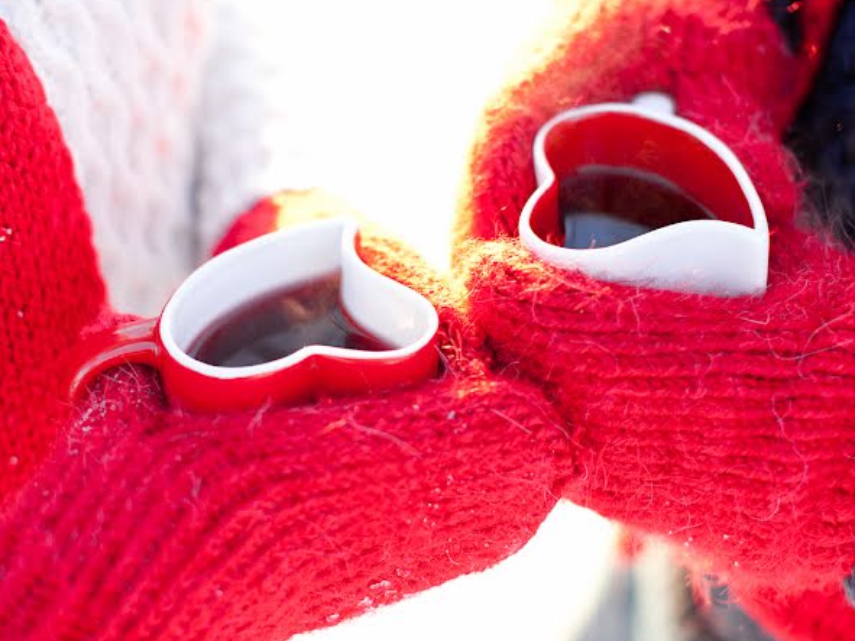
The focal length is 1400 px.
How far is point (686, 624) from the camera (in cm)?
66.1
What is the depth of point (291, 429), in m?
0.443
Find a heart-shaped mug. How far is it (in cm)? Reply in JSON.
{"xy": [258, 285], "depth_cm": 48.7}
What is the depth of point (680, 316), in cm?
45.6
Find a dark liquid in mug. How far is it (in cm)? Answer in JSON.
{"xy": [282, 327], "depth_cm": 49.0}
